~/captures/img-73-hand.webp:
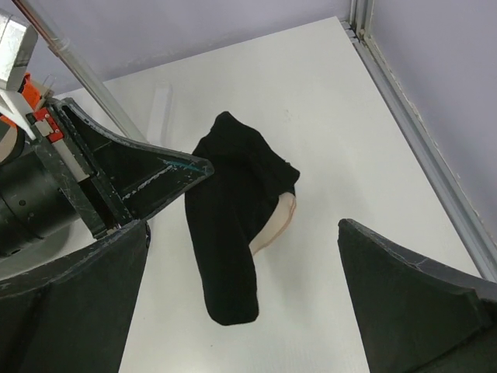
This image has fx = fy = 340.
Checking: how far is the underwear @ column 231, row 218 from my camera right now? The depth is 28.8 centimetres.
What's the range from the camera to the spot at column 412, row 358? It's roughly 8.4 centimetres from the lens.
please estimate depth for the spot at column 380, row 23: Looks like 66.8 centimetres.
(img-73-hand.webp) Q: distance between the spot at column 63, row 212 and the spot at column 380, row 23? Around 68.3 centimetres.
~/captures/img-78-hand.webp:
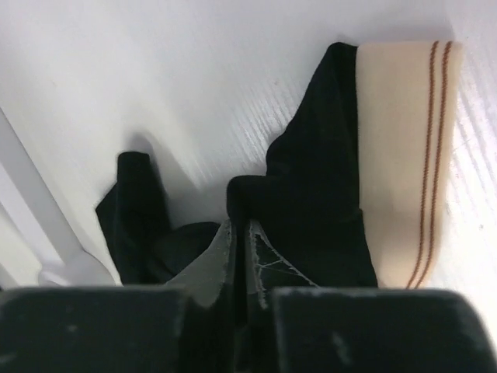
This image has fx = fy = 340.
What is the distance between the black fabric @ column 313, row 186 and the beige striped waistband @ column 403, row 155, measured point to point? Roughly 4.0 centimetres in a straight line.
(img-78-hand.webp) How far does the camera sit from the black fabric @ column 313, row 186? I'd estimate 15.3 centimetres.
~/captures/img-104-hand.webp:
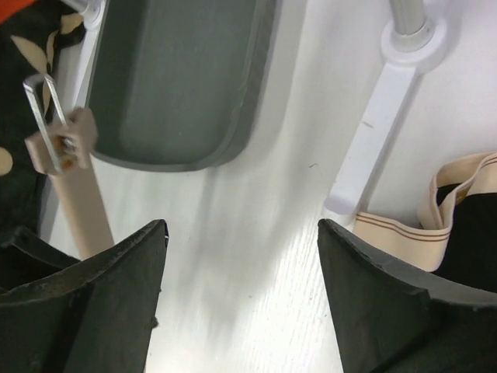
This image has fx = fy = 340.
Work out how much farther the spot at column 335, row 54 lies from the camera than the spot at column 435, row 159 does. The gap is 5.9 centimetres.
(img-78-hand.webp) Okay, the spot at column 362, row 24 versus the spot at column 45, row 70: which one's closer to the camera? The spot at column 362, row 24.
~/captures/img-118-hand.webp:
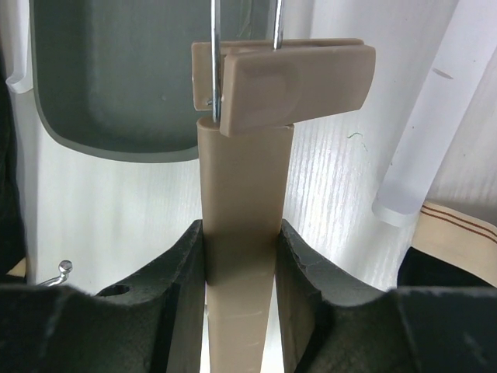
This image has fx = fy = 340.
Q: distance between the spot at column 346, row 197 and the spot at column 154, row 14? Estimated: 25.7 centimetres.
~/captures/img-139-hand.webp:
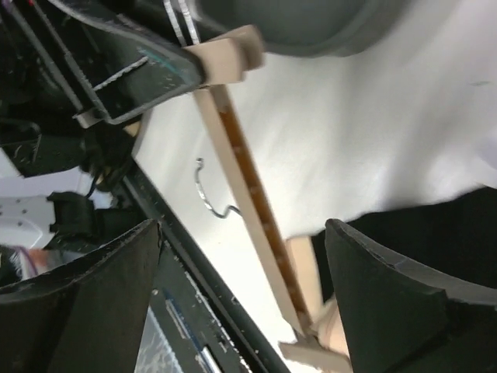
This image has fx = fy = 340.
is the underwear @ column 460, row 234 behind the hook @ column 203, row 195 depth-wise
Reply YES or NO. NO
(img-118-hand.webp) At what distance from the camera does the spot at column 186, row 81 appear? I'd say 32.2 centimetres.
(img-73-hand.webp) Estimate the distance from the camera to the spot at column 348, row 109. Maybe 59.9 centimetres.
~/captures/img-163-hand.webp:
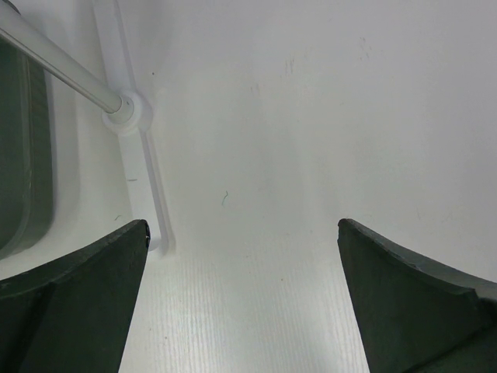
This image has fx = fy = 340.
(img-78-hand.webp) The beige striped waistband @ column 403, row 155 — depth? 13.2 centimetres or so.
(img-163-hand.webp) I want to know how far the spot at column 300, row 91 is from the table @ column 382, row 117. Approximately 9.9 centimetres.
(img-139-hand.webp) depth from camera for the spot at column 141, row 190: I'd say 58.7 centimetres.
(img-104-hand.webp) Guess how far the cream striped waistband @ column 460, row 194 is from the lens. Close to 26.6 centimetres.
